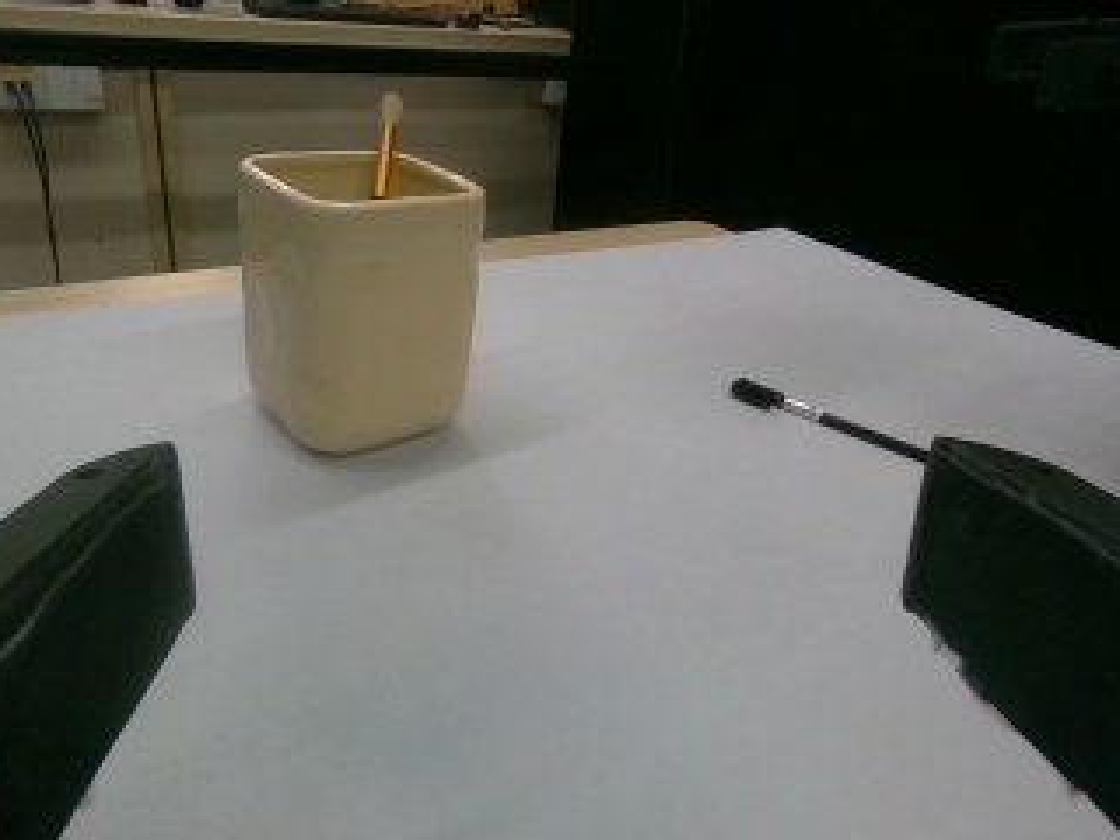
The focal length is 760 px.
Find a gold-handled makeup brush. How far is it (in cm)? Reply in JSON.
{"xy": [393, 106], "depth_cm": 34.1}
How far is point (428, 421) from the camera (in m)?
0.337
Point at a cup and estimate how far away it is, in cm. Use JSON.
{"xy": [355, 260], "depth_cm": 27.5}
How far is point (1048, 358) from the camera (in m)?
0.501
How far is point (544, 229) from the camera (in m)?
2.057
